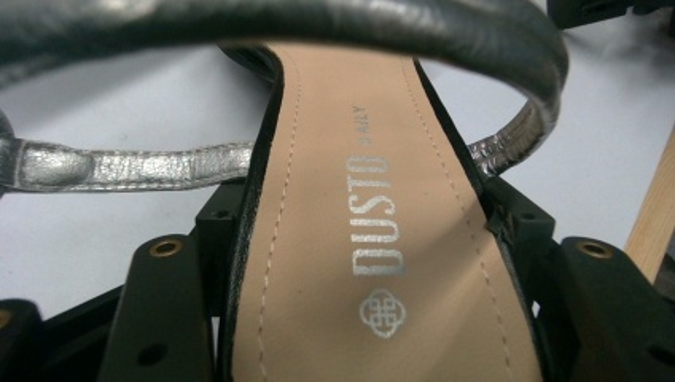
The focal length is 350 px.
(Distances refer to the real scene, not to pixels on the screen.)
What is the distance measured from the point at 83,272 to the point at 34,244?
2.1cm

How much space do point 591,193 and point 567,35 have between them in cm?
12.8

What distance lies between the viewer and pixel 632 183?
17.3 cm

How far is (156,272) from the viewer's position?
63 mm

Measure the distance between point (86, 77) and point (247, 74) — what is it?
0.071 metres

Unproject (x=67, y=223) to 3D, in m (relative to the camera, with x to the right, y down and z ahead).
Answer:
(-0.097, 0.012, 0.123)

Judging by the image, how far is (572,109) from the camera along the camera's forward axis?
194 mm

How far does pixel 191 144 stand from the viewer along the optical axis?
0.480ft

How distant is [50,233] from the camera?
0.120 meters

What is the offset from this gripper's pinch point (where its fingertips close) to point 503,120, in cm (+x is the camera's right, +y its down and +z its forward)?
(7.8, -4.0, 7.0)

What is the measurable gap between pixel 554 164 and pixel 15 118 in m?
0.242

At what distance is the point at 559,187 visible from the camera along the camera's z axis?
0.539ft

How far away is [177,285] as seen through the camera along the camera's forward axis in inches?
2.37

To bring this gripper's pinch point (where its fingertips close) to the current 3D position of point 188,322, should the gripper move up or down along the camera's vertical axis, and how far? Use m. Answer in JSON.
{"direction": "down", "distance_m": 0.018}

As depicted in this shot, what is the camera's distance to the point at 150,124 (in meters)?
0.148

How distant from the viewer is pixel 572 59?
21.7 centimetres

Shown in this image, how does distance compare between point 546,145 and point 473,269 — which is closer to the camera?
point 473,269

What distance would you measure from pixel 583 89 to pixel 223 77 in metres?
0.205

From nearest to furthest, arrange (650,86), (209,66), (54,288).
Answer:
(54,288) < (209,66) < (650,86)

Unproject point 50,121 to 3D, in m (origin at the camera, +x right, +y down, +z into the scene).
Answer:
(-0.119, -0.029, 0.142)

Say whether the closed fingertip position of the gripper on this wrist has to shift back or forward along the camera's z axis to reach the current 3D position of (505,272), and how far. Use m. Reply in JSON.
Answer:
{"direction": "back", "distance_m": 0.045}

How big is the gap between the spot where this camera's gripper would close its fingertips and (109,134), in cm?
11.2

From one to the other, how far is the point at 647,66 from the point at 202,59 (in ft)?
0.912

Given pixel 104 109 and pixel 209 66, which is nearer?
pixel 104 109

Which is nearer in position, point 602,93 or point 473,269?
point 473,269

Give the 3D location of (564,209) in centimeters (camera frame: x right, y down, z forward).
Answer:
(10.5, 0.8, 15.8)

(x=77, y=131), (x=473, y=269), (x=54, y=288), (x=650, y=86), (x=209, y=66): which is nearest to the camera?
(x=473, y=269)
